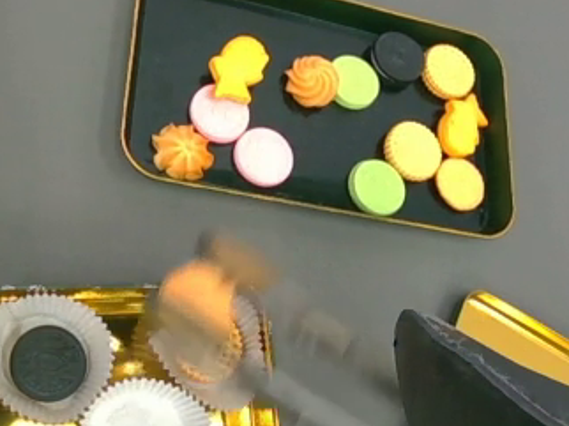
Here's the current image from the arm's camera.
[request] If the left and right halves of the photo were swapped, would the round orange cookie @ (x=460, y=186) end up in the right half? Format: JSON
[reply] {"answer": "no"}
[request] At the same range, which of the black tray @ (x=193, y=4) or the round orange cookie would return more points to a depth camera? Format: JSON
[reply] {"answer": "the black tray"}
[request] Could the robot's hand more easily wrap fully around the black tray @ (x=193, y=4) than around the round orange cookie? Format: JSON
[reply] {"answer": "no"}
